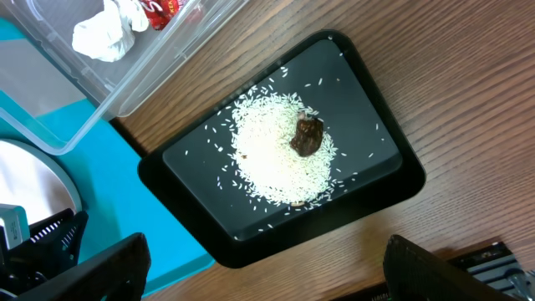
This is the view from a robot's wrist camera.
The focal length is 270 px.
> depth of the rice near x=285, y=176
Approximately 330 millimetres
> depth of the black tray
Approximately 356 millimetres
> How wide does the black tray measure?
Approximately 194 millimetres
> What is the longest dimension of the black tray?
Approximately 274 millimetres
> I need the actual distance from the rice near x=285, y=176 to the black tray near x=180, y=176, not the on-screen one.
Approximately 138 millimetres
